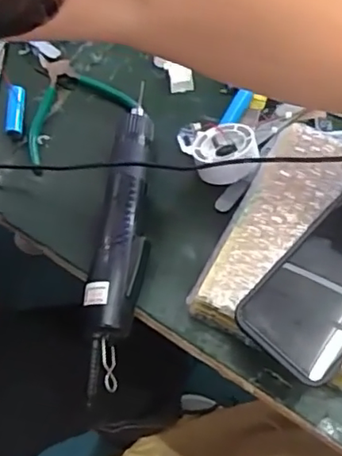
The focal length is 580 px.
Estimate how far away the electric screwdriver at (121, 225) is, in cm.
46.9
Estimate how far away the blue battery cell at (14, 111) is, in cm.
51.9
